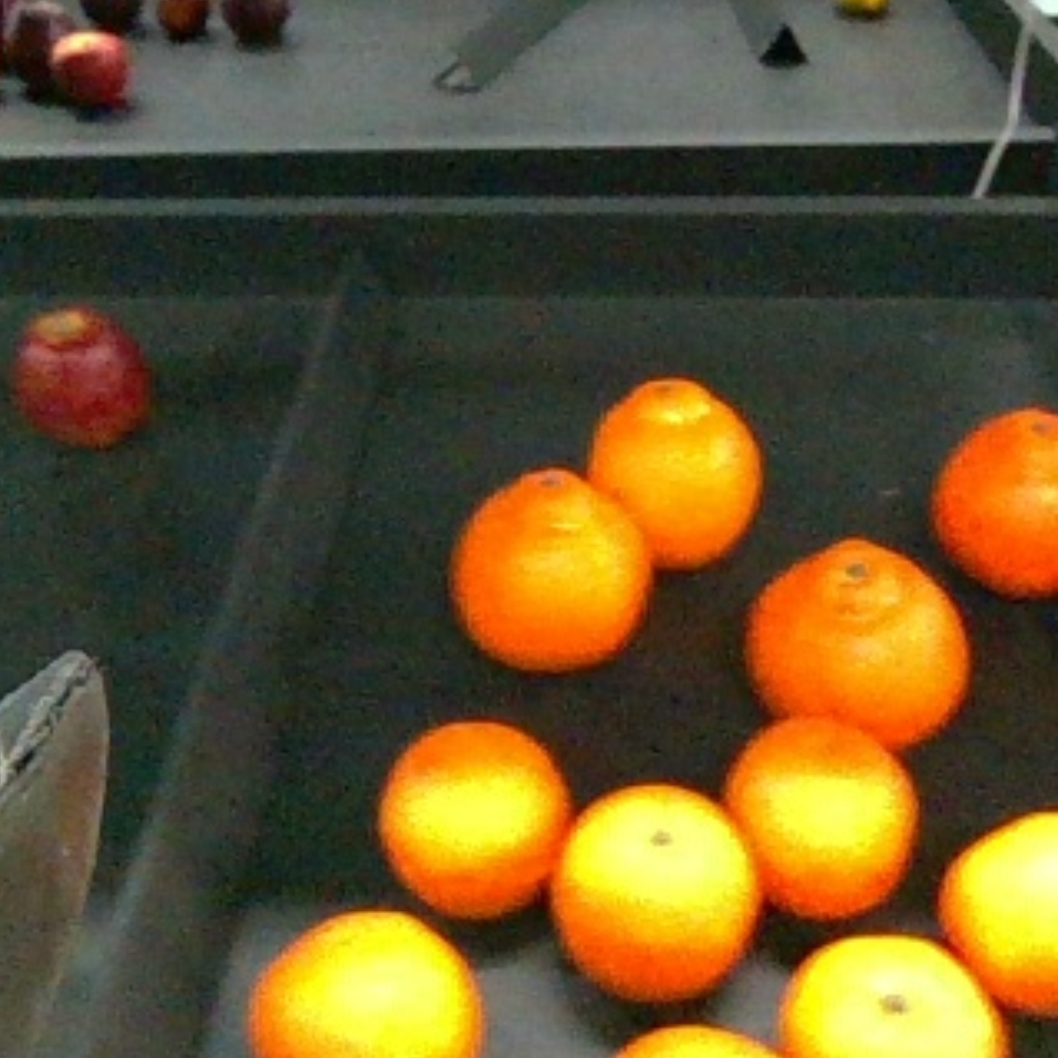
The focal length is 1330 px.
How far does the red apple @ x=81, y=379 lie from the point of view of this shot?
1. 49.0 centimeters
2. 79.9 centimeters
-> 2.
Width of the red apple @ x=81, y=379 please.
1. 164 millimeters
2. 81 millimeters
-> 2.
